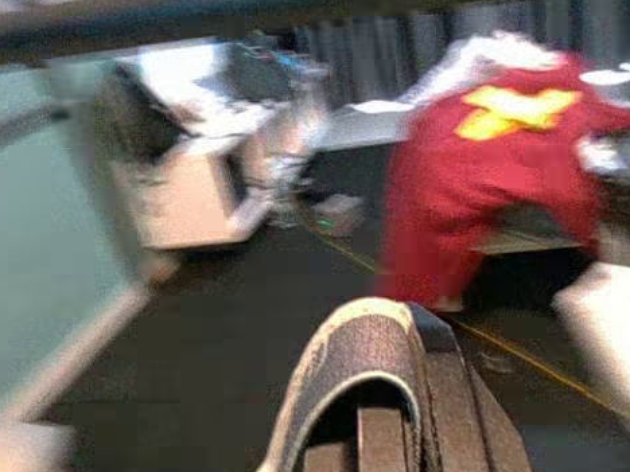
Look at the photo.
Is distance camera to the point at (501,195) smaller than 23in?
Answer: no
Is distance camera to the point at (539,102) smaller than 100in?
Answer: yes
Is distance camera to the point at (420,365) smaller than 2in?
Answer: no
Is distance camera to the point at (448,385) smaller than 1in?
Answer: no
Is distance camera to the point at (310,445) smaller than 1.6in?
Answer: no
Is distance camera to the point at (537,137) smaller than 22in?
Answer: no
